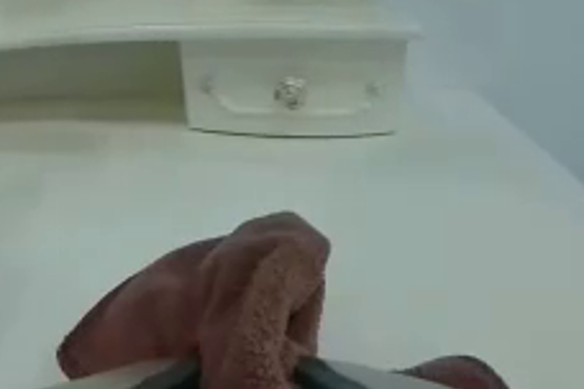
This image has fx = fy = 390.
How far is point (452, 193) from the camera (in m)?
0.226
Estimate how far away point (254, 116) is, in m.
0.301
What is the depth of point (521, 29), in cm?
37.2
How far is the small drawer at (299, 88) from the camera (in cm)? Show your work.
Real size ≈ 16.7 cm
Endpoints: (185, 88), (400, 88)
Size in the image = 400 - 185 = 215 px
Depth = focal length * real size / size in the image = 390 * 16.7 / 215 = 30.3 cm
